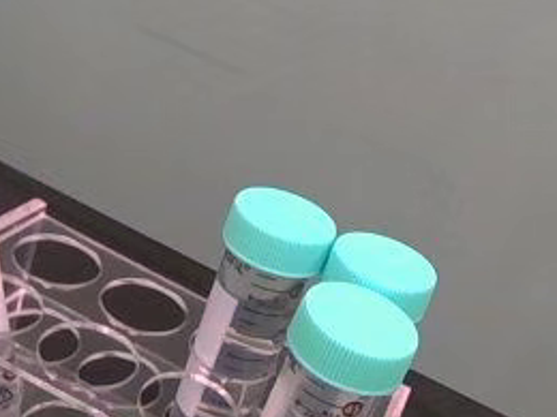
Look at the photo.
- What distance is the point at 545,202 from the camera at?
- 72.2 cm
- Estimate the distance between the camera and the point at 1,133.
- 90.2 cm
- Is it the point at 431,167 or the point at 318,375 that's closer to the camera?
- The point at 318,375
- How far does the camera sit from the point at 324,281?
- 25.1 cm
